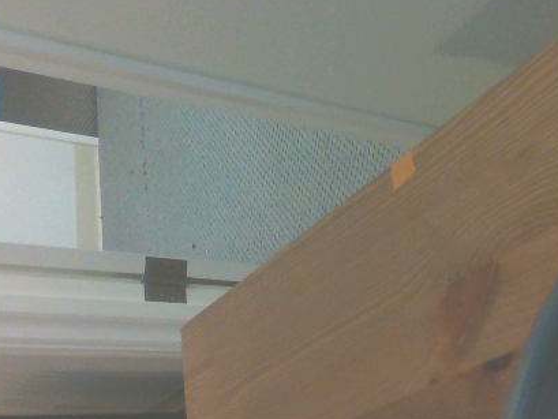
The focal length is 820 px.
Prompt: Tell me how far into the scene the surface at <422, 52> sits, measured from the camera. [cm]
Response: 91.3 cm

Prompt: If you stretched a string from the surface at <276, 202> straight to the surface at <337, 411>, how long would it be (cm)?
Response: 167.0 cm

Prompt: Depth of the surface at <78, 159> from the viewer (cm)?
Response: 356.2 cm

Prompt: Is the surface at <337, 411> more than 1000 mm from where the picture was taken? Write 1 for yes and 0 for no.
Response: 0

